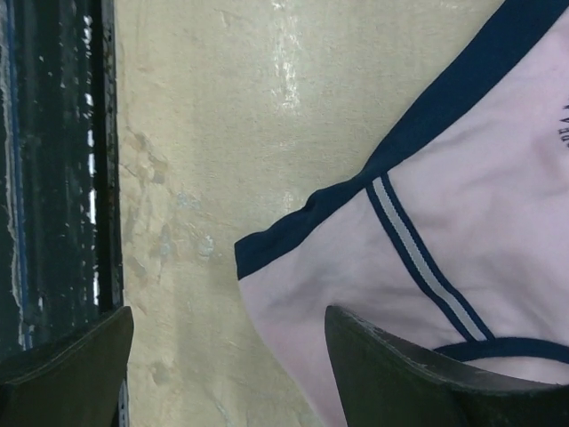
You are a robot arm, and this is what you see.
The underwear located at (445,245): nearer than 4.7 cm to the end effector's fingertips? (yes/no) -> no
